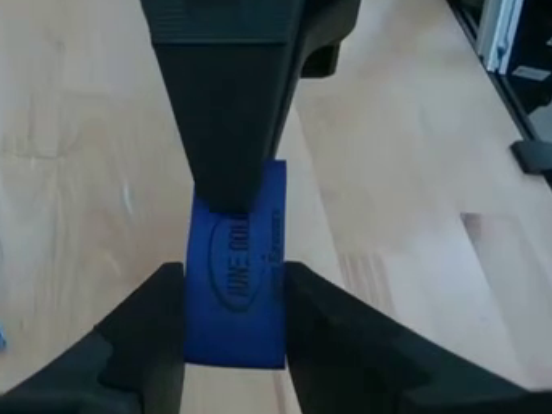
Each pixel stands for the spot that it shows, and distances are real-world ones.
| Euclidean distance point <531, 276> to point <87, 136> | 26.4 cm |
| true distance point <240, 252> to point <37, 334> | 12.5 cm |
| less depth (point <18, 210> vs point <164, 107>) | point <18, 210> |
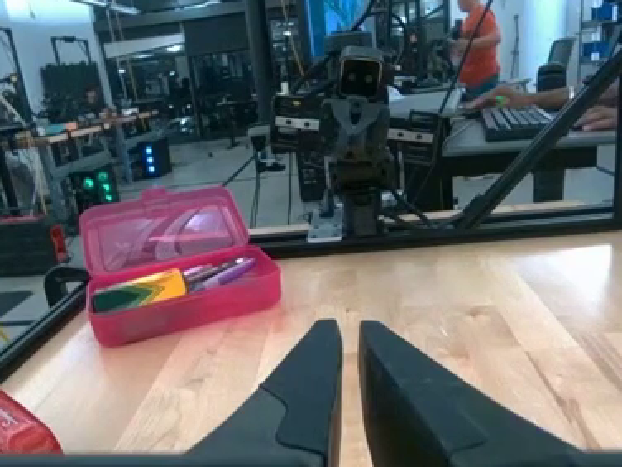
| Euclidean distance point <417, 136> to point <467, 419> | 54.9 cm |
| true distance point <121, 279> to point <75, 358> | 13.6 cm |
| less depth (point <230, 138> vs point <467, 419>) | point <467, 419> |
